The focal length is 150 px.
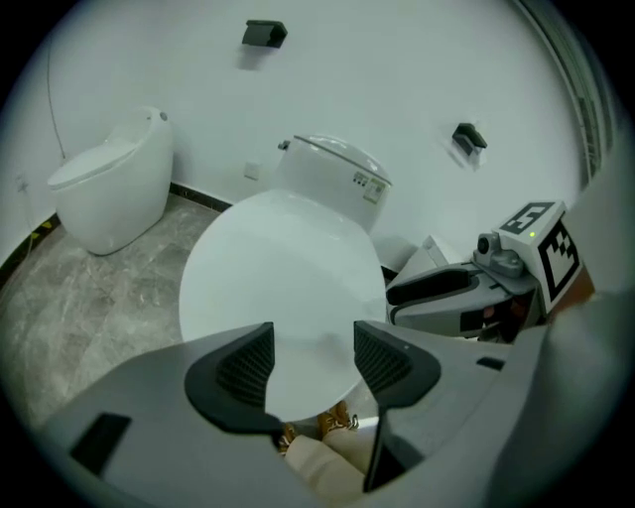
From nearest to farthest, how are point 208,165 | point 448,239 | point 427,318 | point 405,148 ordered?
point 427,318 → point 405,148 → point 208,165 → point 448,239

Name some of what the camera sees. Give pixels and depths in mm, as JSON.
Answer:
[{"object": "tank", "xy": [331, 178], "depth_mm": 462}]

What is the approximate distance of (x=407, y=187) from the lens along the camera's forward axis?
0.729 metres

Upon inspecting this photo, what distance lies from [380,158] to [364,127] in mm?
173

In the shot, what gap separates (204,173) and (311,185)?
0.815 metres

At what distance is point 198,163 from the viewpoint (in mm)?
731

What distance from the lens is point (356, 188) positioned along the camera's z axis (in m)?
0.470

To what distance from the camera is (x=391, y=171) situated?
694 mm

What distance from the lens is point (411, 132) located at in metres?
0.557

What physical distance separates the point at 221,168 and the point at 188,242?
0.483 meters

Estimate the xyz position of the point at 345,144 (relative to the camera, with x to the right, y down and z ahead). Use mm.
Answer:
(94, -339, 416)

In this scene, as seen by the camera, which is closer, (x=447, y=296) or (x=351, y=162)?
(x=447, y=296)

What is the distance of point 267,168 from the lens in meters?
0.750

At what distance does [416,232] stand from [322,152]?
0.816 m

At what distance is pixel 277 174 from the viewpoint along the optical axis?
0.457 metres

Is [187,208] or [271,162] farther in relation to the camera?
[187,208]

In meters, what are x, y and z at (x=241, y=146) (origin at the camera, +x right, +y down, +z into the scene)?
(-0.413, -0.575, 0.679)

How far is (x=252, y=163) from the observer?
0.735 meters
